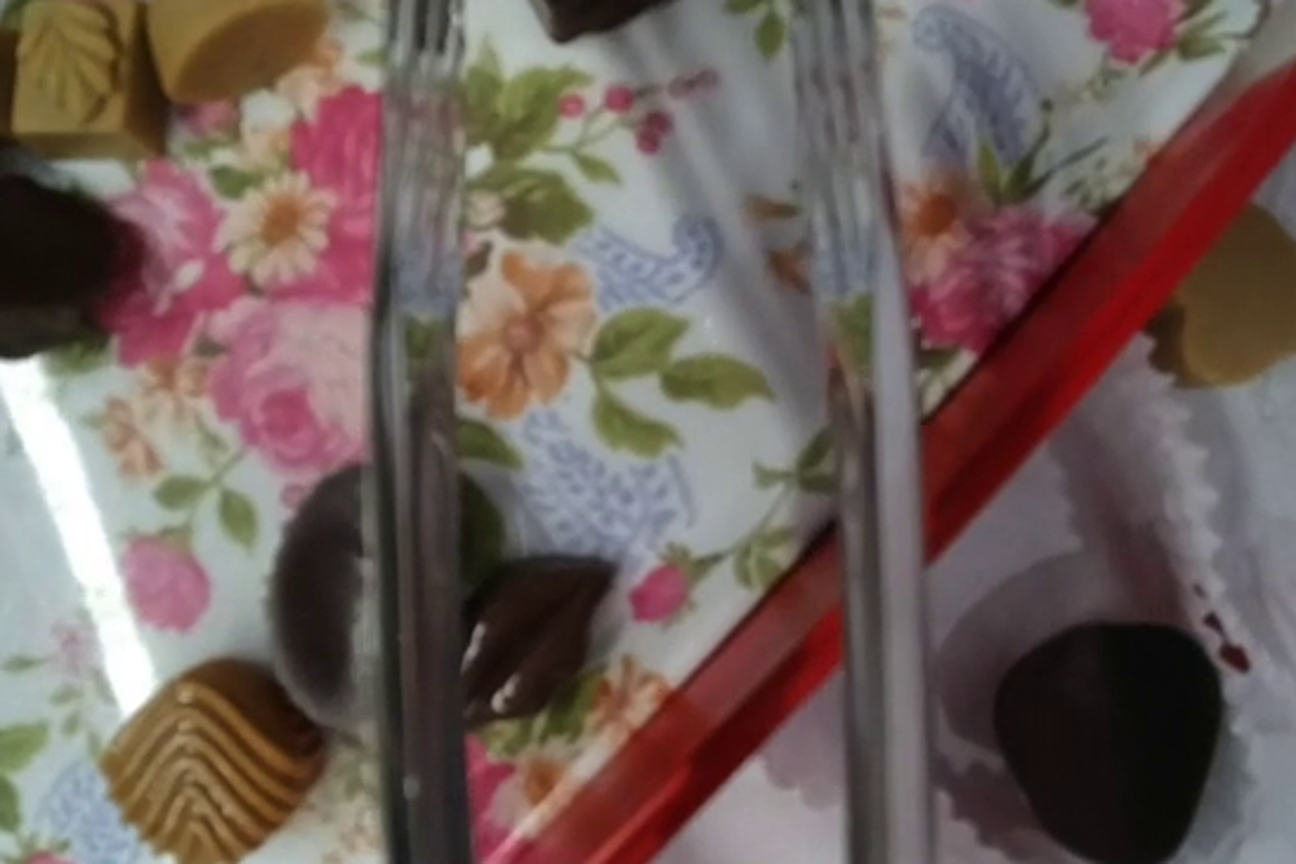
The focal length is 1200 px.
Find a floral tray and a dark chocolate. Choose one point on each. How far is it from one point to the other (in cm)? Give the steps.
Floral tray: at (102, 496), depth ≈ 17.5 cm
Dark chocolate: at (1110, 714), depth ≈ 15.5 cm
Difference in the image plane ≈ 14.9 cm
Depth difference = 17.5 - 15.5 = 2.0 cm
Total distance = sqrt(difference in the image plane^2 + depth difference^2) = sqrt(14.9^2 + 2.0^2) = 15.0 cm
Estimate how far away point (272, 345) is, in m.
0.176
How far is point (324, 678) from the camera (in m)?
0.157
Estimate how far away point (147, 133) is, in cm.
17.0
